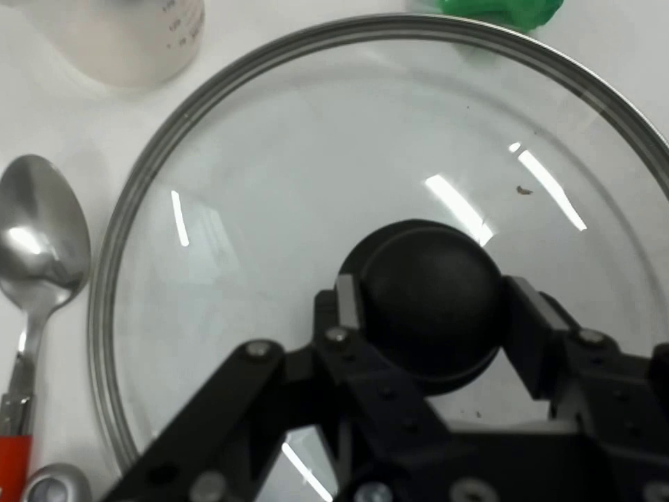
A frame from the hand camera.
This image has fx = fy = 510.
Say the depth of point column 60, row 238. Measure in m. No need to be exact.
0.22 m, roughly.
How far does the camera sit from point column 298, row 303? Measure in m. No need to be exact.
Roughly 0.22 m from the viewpoint.
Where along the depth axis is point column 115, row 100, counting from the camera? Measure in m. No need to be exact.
It's roughly 0.25 m from the lens.
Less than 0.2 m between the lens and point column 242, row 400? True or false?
True
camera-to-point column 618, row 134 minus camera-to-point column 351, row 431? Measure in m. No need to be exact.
About 0.14 m further away.
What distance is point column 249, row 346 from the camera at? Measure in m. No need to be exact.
It's roughly 0.12 m from the lens.
